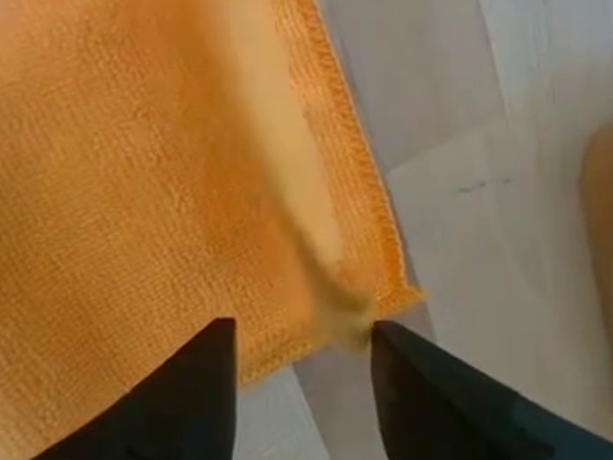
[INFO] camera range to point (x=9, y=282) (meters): 0.13
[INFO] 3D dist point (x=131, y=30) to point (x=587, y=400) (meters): 0.20
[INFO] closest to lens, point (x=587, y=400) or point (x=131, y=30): point (x=131, y=30)
